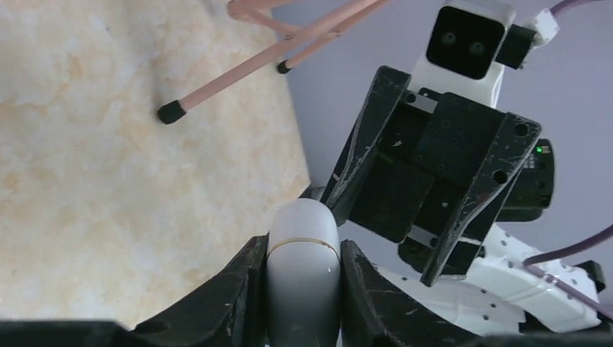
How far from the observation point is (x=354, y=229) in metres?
0.89

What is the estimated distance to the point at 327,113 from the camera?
2.651ft

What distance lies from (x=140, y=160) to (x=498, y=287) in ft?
1.25

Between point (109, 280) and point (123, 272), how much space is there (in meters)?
0.02

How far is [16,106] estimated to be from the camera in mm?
301

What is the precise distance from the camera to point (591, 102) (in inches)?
26.20

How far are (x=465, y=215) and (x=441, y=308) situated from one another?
13.52 inches

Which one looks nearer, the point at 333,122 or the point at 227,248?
the point at 227,248

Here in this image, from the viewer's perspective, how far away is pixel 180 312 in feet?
0.27

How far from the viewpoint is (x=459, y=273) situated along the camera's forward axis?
0.25 m

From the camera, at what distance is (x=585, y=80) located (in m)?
0.66

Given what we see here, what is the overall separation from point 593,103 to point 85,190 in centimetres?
72.3

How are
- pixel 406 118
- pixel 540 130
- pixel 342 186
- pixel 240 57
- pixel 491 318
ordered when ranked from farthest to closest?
pixel 240 57 > pixel 491 318 > pixel 406 118 > pixel 540 130 > pixel 342 186

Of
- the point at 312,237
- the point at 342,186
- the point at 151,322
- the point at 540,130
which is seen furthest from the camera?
the point at 540,130

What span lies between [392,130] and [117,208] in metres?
0.25

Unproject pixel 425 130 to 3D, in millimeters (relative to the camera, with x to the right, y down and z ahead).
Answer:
(76, -27, 268)

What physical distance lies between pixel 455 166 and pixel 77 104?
0.993ft

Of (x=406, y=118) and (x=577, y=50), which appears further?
(x=577, y=50)

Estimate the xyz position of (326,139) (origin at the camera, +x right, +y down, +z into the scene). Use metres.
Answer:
(0.038, -0.065, 0.821)

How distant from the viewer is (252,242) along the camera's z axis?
14.0 centimetres

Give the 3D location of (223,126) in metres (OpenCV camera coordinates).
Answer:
(-0.108, -0.061, 0.551)

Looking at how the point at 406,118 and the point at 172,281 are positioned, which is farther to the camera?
the point at 172,281

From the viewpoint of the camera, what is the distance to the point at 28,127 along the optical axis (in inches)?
12.09
